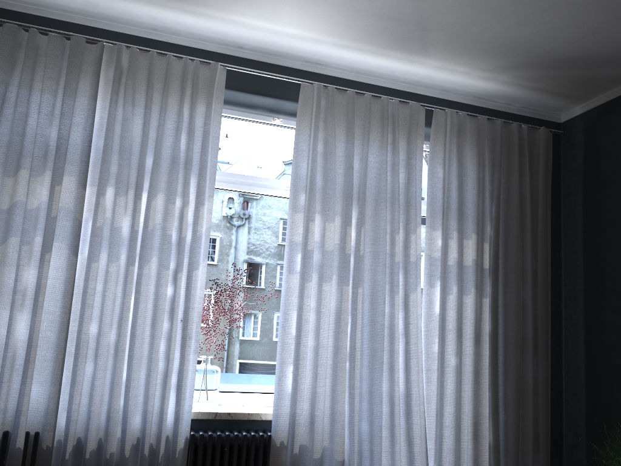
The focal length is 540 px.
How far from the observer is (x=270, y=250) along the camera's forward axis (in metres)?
3.43

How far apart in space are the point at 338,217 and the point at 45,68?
1773mm

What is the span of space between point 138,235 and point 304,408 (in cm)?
130

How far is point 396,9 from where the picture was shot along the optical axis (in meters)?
2.82

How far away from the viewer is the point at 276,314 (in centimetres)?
339

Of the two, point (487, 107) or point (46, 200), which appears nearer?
point (46, 200)

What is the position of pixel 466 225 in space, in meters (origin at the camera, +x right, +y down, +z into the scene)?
(0.98, -0.10, 3.39)

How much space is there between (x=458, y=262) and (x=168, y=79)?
2.03 m

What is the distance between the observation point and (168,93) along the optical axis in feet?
9.77

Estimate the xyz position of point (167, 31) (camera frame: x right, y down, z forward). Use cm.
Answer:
(-85, -124, 318)

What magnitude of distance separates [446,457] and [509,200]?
1665 millimetres

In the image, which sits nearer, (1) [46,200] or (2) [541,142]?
(1) [46,200]

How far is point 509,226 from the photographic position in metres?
3.52

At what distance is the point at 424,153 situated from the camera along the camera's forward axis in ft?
12.7

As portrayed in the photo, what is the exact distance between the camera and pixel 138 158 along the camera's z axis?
289 centimetres

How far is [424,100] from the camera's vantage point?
367 centimetres

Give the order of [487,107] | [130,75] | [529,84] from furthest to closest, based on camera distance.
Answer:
[487,107] → [529,84] → [130,75]

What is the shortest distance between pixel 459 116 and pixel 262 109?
4.24 feet

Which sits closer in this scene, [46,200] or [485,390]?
[46,200]

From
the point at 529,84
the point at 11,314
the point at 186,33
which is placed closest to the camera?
the point at 11,314

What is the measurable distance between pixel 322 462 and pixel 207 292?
1184 mm

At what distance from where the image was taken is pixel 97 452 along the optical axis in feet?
8.68

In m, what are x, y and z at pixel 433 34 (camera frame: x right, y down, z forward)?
(0.69, -1.17, 3.03)
